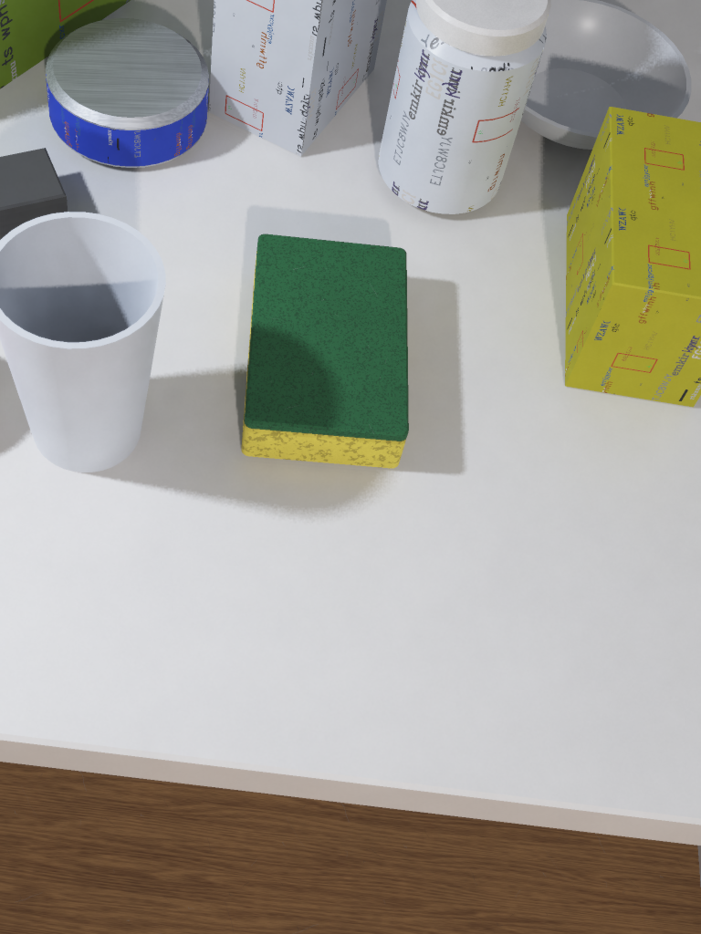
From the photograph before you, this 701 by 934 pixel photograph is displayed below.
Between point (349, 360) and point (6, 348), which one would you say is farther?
point (349, 360)

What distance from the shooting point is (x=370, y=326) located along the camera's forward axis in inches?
23.47

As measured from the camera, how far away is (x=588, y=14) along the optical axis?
29.53 inches

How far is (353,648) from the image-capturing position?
1.766 ft

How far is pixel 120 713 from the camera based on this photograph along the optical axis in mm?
509

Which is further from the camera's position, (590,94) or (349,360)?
(590,94)

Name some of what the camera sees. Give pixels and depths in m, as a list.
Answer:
- sponge [328, 353]: 0.584 m
- can [127, 92]: 0.652 m

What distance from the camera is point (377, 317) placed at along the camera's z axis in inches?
23.61

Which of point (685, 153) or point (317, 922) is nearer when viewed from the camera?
point (685, 153)

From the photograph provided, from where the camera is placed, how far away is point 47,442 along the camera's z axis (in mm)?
551

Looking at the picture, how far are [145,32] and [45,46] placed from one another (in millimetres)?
63

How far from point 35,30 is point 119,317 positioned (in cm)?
23.0

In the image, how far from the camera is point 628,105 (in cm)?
74.5

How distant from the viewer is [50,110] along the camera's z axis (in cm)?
66.7

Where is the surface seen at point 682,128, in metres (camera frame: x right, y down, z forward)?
(0.165, -0.169, 0.627)

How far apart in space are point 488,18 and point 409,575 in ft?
0.855

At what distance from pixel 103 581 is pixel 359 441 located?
12.9 centimetres

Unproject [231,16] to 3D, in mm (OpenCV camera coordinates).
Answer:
(-61, -229, 642)
